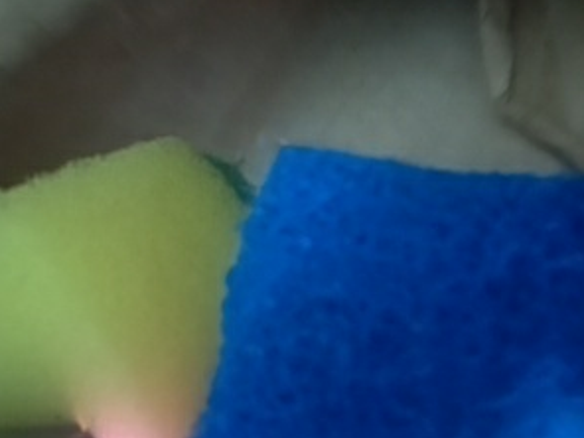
Prompt: What's the distance from my viewpoint to point (425,143)?
Response: Around 15.6 centimetres.

Prompt: Tell me the distance from the viewpoint to point (423,38).
Response: Around 15.4 centimetres.

Prompt: Determine whether point (340,143) is located at a distance greater than 20 centimetres from the camera.
Response: No.

Prompt: camera to point (310,107) distance pls
Response: Around 16.0 centimetres.

Prompt: For the log: distance between point (452,87) and point (340,143)?
Response: Around 3.0 centimetres.

